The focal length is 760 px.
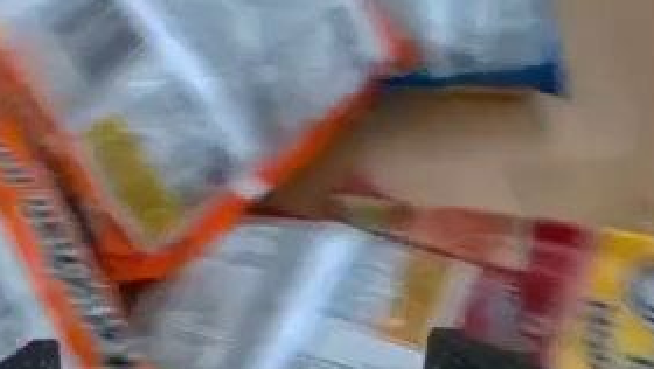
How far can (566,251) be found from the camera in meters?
0.239

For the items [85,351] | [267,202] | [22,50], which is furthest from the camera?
[267,202]

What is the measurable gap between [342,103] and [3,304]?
0.120 meters

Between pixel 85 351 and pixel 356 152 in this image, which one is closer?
pixel 85 351

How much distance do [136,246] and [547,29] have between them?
0.516ft

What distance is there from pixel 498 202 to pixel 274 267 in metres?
0.096

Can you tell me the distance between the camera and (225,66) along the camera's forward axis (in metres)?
0.229

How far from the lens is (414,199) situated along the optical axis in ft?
0.894

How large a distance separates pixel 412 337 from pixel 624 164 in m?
0.131

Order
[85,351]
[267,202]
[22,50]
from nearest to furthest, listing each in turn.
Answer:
[85,351] < [22,50] < [267,202]

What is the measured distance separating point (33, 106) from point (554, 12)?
0.198 meters

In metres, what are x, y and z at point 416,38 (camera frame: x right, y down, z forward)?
(0.028, -0.048, 0.271)

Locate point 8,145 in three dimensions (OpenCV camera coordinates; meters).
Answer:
(-0.086, -0.011, 0.196)

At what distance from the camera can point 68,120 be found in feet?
0.724

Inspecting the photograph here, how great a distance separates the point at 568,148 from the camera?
0.289 meters

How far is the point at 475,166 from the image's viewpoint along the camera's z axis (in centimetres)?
28.1

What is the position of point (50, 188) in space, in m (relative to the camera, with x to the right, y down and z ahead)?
(-0.075, 0.000, 0.198)

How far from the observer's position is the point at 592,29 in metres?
0.312

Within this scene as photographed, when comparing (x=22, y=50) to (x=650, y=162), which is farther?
(x=650, y=162)

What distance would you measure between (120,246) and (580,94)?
174mm

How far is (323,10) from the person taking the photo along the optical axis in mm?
241

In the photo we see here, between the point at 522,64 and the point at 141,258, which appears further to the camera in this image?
the point at 522,64

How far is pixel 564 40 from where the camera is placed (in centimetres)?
30.9
